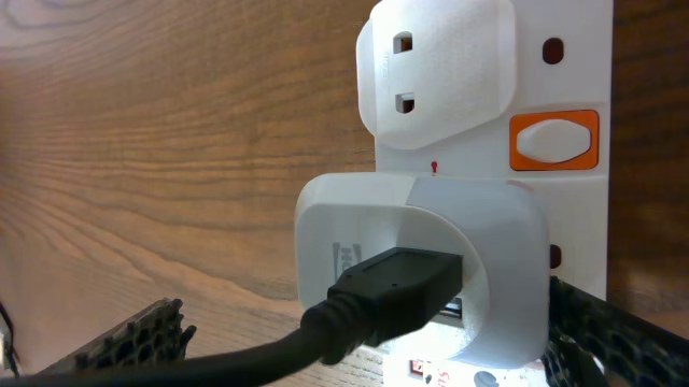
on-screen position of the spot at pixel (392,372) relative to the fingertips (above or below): below
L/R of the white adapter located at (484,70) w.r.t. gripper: right
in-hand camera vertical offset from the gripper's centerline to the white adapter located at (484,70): 62 mm up
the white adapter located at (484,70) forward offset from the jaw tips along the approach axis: 30 mm
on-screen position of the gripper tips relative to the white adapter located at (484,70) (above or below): below
